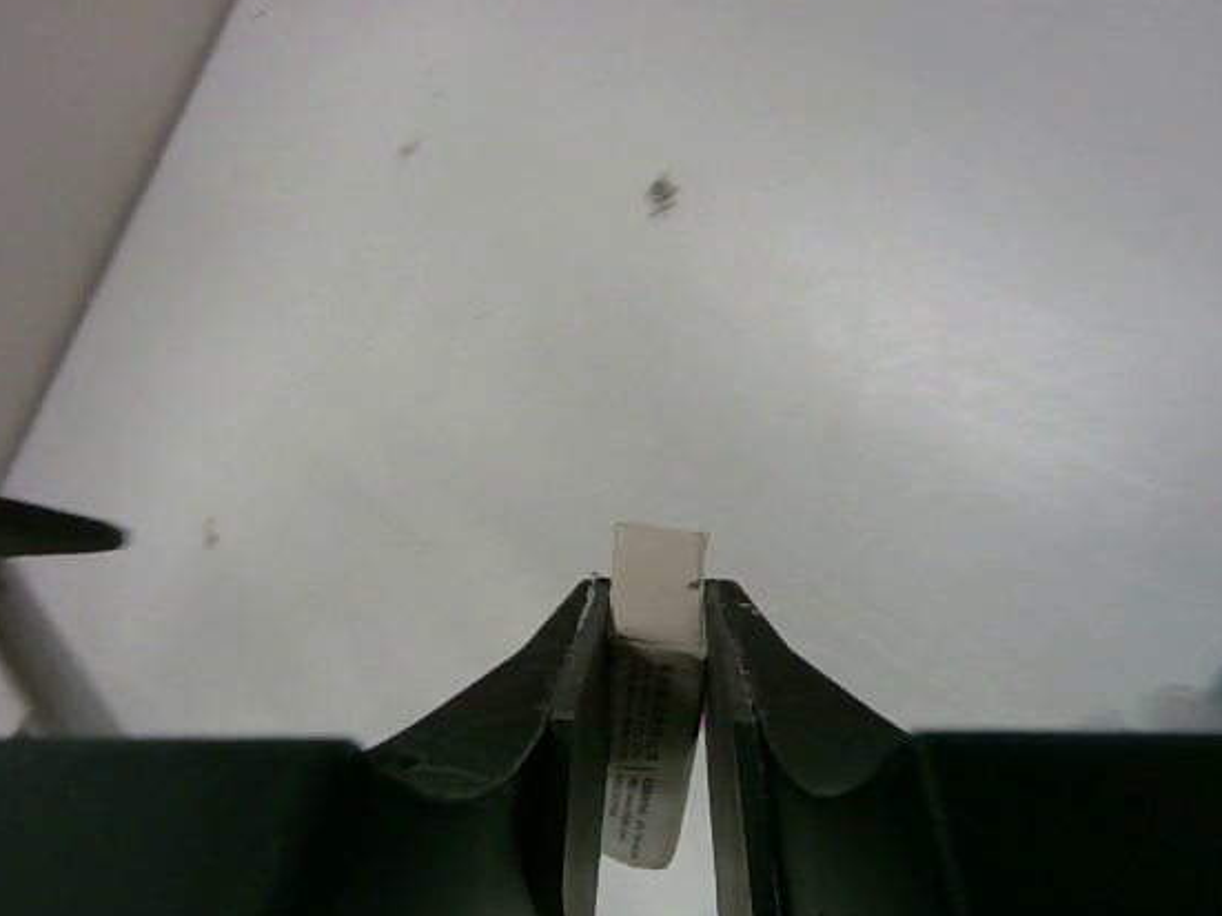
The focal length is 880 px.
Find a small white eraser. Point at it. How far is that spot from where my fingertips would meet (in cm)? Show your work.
Where the fingertips would meet: at (655, 597), depth ≈ 14.9 cm
Small white eraser: at (657, 553), depth ≈ 13.8 cm
Ahead = object depth − fingertip depth = 13.8 − 14.9 = -1.1 cm
Right of the fingertips ≈ 0.0 cm
Down from the fingertips ≈ -0.8 cm
Distance = √(ahead² + right² + down²) = √((-1.1)² + 0.0² + (-0.8)²) = 1.4 cm
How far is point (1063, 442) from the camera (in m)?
0.309
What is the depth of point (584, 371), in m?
0.421
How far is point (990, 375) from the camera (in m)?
0.327
